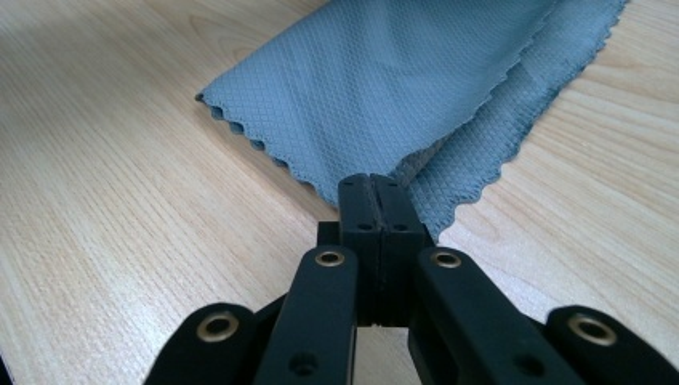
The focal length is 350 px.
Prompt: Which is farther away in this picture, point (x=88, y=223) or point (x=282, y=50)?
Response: Point (x=282, y=50)

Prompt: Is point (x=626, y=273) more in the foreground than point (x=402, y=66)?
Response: Yes

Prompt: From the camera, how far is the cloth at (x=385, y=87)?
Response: 0.146 metres

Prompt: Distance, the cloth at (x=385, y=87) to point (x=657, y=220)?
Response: 0.111 metres

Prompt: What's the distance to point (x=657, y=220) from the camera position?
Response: 0.123 metres

